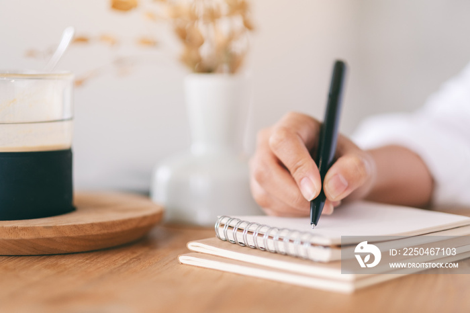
[request] The black pen at (327, 137) further away than the white vase at (208, 156)?
[reply] No.
[request] Estimate the distance from the camera to the spiral wire binding at (272, 232). In inches, please.
[reply] Estimated at 21.0 in.
[request] Range to the spot at (217, 99), in inches?
[reply] The spot at (217, 99) sits about 29.0 in away.
[request] Please tell me the depth of the spot at (152, 79) as seen from the camera. In inches, please.
[reply] 38.1 in, roughly.
[request] So how far is the white vase at (208, 156) from the spiral wire binding at (272, 232), in inches?
[reply] The distance is about 8.7 in.
[request] Find the distance between the spot at (217, 99) and the black pen at (327, 137). In inches, please.
[reply] Straight line: 6.3 in.
